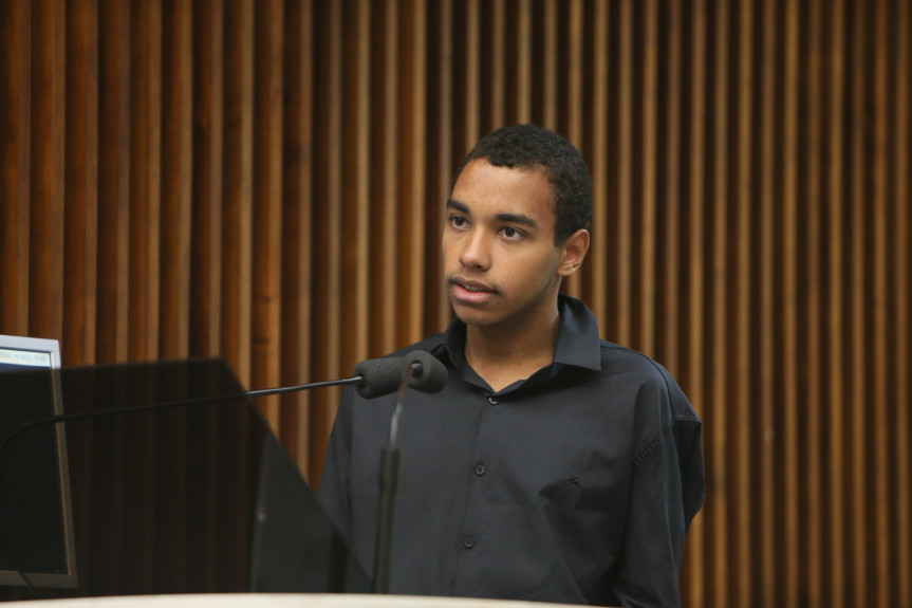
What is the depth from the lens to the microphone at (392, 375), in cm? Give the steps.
Edges: (354, 376), (446, 368)
Real size across the line of sight: about 8.8 cm
Size in the image = sqrt((446 - 354)^2 + (376 - 368)^2) = 92 px
Focal length: about 3760 px
Depth = focal length * real size / size in the image = 3760 * 8.8 / 92 = 359.7 cm
